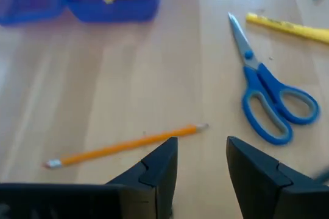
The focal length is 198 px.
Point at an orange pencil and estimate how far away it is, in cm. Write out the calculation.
Location: (124, 144)
Edges: (45, 166), (207, 125)
Apparent size = √((207 − 45)² + (166 − 125)²) = 167 px
Actual size ≈ 19.0 cm
Distance = focal length × actual size / apparent size = 198 × 19.0 / 167 = 22.5 cm
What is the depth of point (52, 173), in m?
0.219
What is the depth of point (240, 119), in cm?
22.5
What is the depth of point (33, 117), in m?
0.250
